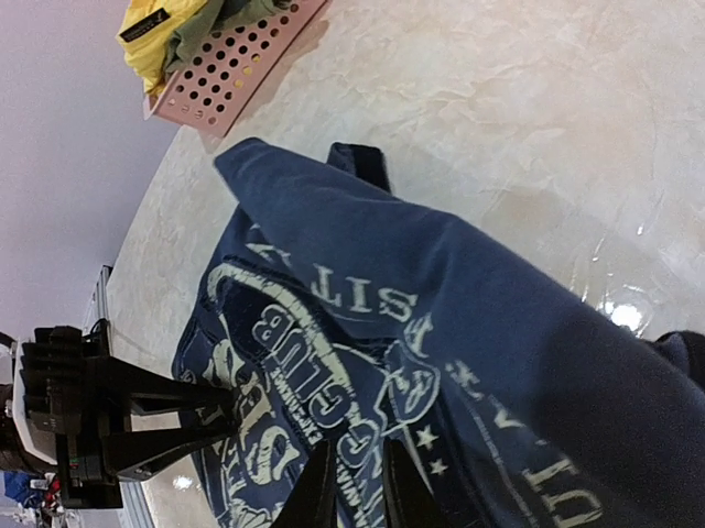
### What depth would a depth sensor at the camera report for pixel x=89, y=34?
0.342 meters

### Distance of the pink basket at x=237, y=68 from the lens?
0.305 meters

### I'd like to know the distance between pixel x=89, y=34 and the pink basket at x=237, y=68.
0.268 meters

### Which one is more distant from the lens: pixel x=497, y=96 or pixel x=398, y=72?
pixel x=398, y=72

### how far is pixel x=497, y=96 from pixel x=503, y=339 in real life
0.136 meters

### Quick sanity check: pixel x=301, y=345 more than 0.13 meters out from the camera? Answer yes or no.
yes

